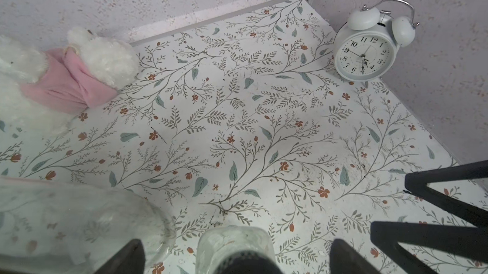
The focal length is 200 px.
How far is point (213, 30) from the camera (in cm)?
49.3
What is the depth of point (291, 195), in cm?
33.2
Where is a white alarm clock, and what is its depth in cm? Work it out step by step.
Position in the image: (370, 39)
Opposite edges: (349, 17), (395, 56)
Span in pixels = √((395 − 349)² + (56 − 17)²) = 60 px
Real span ≈ 10.5 cm
Distance = focal length × real span ÷ span in pixels = 200 × 10.5 ÷ 60 = 35.0 cm
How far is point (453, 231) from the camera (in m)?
0.104
